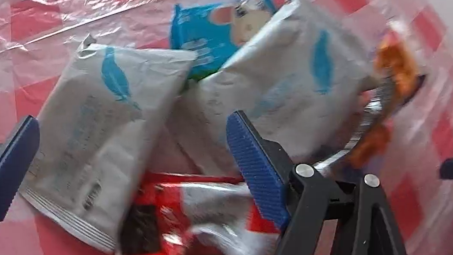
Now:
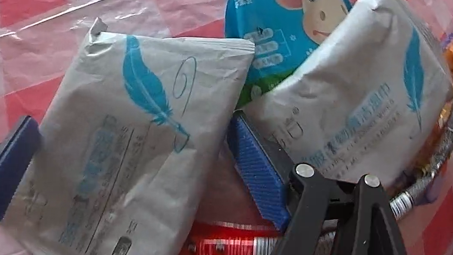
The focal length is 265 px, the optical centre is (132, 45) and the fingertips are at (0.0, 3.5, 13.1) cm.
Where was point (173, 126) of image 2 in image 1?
[131, 104]
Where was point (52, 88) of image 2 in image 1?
[50, 84]
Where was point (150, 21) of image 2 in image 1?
[121, 37]
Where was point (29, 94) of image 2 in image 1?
[32, 89]
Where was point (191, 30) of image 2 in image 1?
[150, 43]
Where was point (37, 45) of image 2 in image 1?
[39, 55]
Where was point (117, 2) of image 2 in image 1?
[99, 24]
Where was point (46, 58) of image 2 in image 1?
[45, 63]
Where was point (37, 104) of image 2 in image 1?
[39, 95]
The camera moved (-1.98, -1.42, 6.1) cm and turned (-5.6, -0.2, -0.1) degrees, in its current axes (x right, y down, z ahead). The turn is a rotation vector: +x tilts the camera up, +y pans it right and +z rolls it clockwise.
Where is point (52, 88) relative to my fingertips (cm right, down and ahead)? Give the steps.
Match in image 1: (50, 84)
Lens distortion: small
With the camera's turn undone = (50, 84) rotated by (5.6, 0.2, 0.1) degrees = (52, 58)
Parallax in y = 58 - 88 = -30 px
Pixels from centre = 58 - 45 = 13 px
Depth = (focal length × move down - pixels from centre × move ahead) / parallax = (265 × (-1.42) - 13 × 6.1) / (-30) = (-376.3 - 79.3) / (-30) = -455.6 / (-30) = 15.2 cm
Right of the camera ≈ -4.8 cm
Down from the camera ≈ 2.6 cm
From the fingertips = (right, down, depth) - fingertips = (-4.8, 2.6, 15.2) - (0.0, 3.5, 13.1) = (-4.8, -0.9, 2.1) cm
Would closing now pinch that exact spot? no
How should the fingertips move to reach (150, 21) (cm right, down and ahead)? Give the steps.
Match in image 1: (121, 37)
Lens distortion: small
With the camera's turn undone = (121, 37) rotated by (5.6, 0.2, 0.1) degrees = (122, 11)
Parallax in x = 122 - 150 = -28 px
Pixels from centre = 122 - 132 = -10 px
Depth = (focal length × move right - pixels from centre × move ahead) / parallax = (265 × (-1.98) - (-10) × 6.1) / (-28) = (-524.7 - (-61)) / (-28) = -463.7 / (-28) = 16.6 cm
Right of the camera = (x - centre x) × depth / focal length = (150 - 132) × 16.6 / 265 = 1.1 cm
Down from the camera = (y - centre y) × depth / focal length = (21 - 45) × 16.6 / 265 = -1.5 cm
From the fingertips = (right, down, depth) - fingertips = (1.1, -1.5, 16.6) - (0.0, 3.5, 13.1) = (1.1, -5.0, 3.5) cm
Would closing now pinch that exact spot? no
